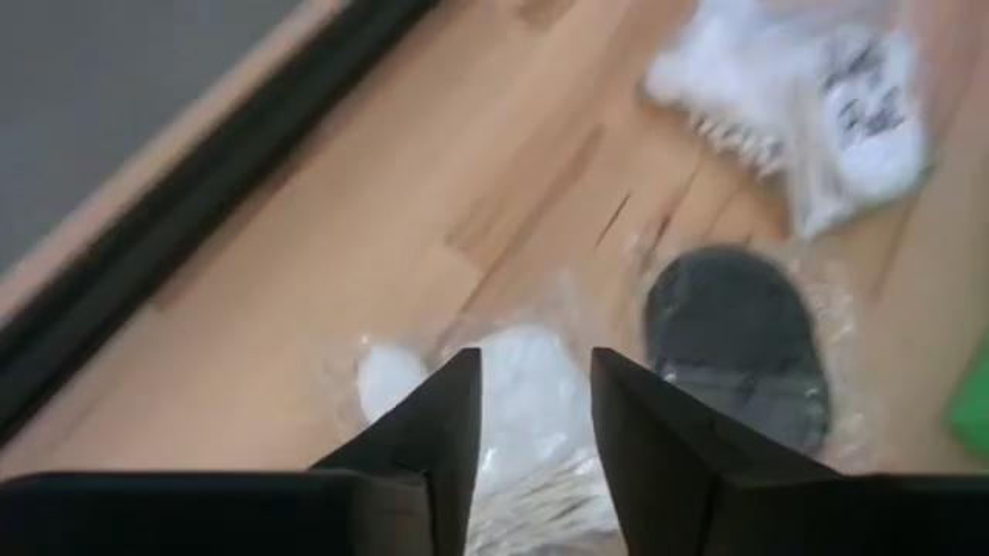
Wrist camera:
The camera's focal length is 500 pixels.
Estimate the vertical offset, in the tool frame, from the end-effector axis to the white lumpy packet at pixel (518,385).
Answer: Down 34 millimetres.
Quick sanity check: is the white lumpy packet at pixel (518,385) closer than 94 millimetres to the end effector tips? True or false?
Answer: True.
